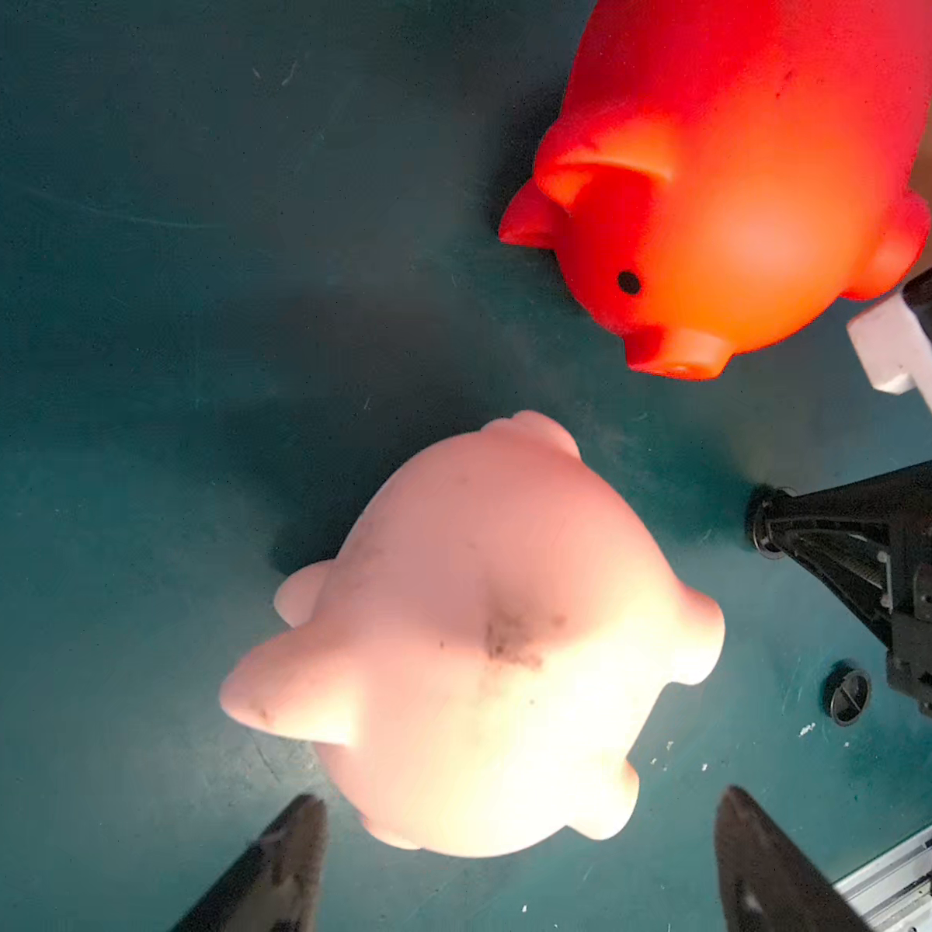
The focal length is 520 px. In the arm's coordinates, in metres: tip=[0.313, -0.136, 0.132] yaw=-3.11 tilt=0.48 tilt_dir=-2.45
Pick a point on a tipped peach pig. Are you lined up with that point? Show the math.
Tipped peach pig: pixel (489, 645)
Where the gripper would land: (490, 725)
Offset right in the image ~ 0.001 m
Offset up in the image ~ 0.016 m
Image right, in the arm's axes = (cos(yaw), sin(yaw)) = (cos(-3.11), sin(-3.11)) = (-1.000, -0.032)
Image up, in the arm's axes = (-sin(yaw), cos(yaw)) = (0.032, -1.000)
Move = offset right * image right + offset up * image up = 0.001 * (-1.000, -0.032) + 0.016 * (0.032, -1.000) = (0.000, -0.016) m
Target = tip + move = (0.313, -0.136) + (0.000, -0.016) = (0.313, -0.152) m
Length of the move = sqrt(0.000**2 + (-0.016)**2) = 0.016 m
Lined up (within 0.02 m)? 0.016 < 0.02, so yes
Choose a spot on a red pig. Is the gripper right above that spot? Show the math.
Red pig: pixel (732, 185)
Where the gripper would land: (490, 725)
Offset right in the image ~ 0.069 m
Offset up in the image ~ 0.110 m
Image right, in the arm's axes = (cos(yaw), sin(yaw)) = (cos(-3.11), sin(-3.11)) = (-1.000, -0.032)
Image up, in the arm's axes = (-sin(yaw), cos(yaw)) = (0.032, -1.000)
Move = offset right * image right + offset up * image up = 0.069 * (-1.000, -0.032) + 0.110 * (0.032, -1.000) = (-0.065, -0.112) m
Target = tip + move = (0.313, -0.136) + (-0.065, -0.112) = (0.248, -0.248) m
Length of the move = sqrt((-0.065)**2 + (-0.112)**2) = 0.129 m
Lined up (within 0.02 m)? 0.129 >= 0.02, so no
